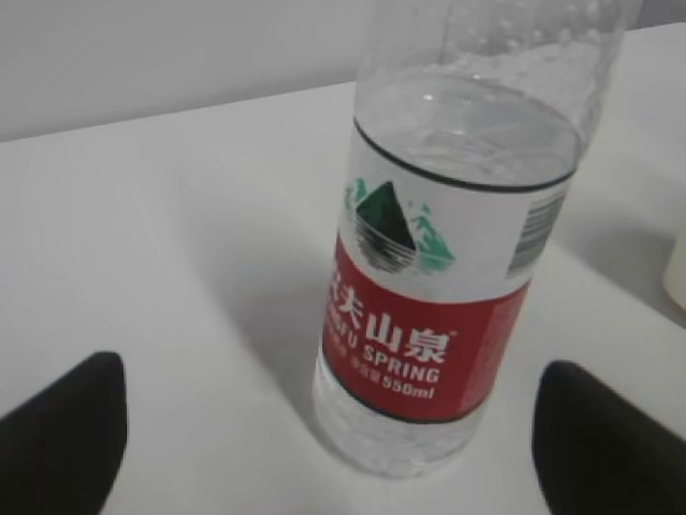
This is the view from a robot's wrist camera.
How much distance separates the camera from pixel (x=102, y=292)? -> About 26.6 centimeters
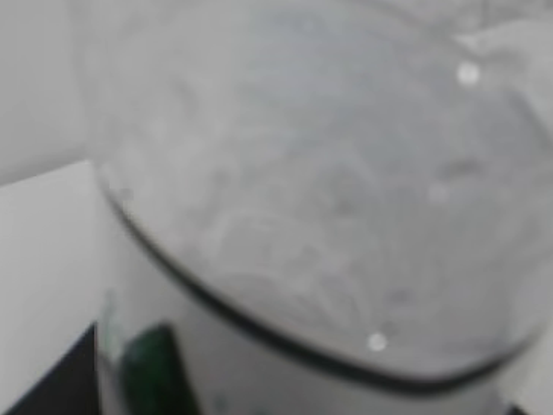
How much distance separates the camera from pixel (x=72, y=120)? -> About 34.1 centimeters
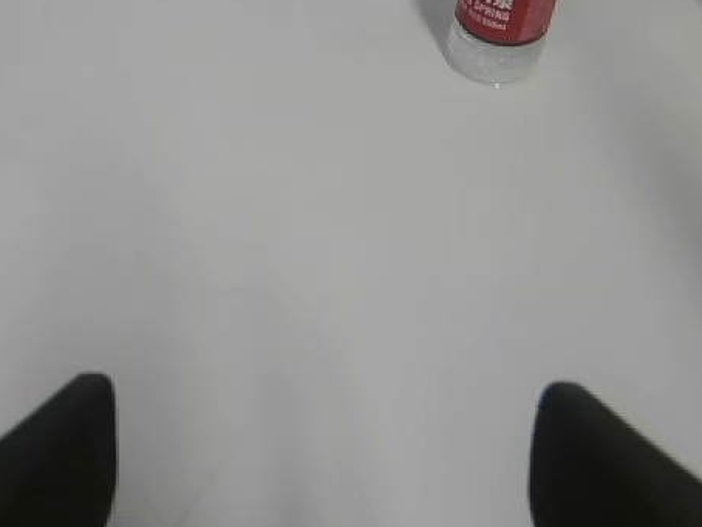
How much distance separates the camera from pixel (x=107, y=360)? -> About 35.7 centimeters
